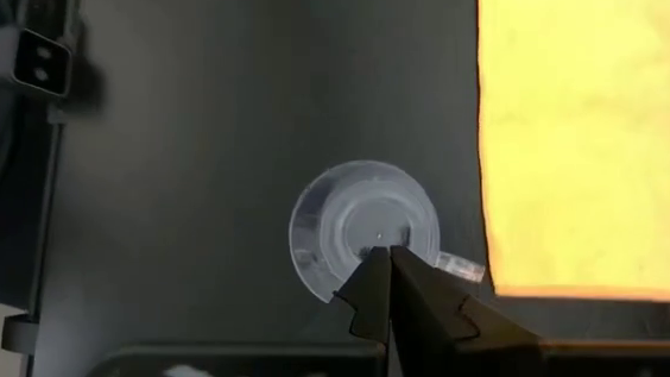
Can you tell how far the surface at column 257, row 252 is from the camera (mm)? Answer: Approx. 282 mm.
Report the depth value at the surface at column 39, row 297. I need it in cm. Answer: Approx. 32.4 cm.
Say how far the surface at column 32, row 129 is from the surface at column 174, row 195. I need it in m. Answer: Approx. 0.157 m.
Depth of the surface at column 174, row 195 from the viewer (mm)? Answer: Approx. 304 mm.
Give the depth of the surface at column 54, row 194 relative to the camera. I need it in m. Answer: Approx. 0.332 m.
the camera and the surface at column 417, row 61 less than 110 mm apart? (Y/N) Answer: N.
